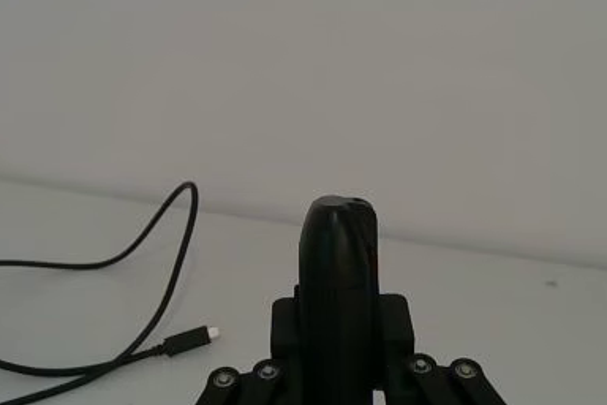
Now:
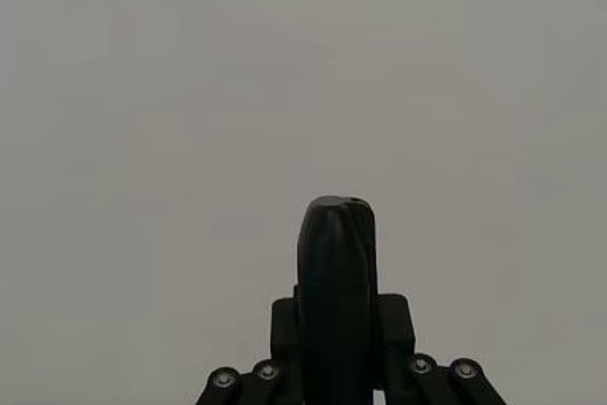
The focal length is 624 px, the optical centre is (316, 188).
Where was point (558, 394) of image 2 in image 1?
[497, 221]
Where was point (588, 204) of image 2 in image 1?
[577, 33]
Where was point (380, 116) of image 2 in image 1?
out of view
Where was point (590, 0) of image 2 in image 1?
out of view
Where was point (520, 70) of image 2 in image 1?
out of view
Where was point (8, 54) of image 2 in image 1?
out of view
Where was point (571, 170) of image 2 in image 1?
out of view
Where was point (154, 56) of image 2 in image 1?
out of view
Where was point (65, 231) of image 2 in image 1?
out of view
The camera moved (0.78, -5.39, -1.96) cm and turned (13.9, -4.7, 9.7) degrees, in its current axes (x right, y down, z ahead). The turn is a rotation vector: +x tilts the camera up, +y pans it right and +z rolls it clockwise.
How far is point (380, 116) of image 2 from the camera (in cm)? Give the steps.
In image 1: out of view, so can't triangulate
Estimated depth ≈ 51.0 cm
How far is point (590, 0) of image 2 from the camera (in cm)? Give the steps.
In image 1: out of view, so can't triangulate
Estimated depth ≈ 47.0 cm
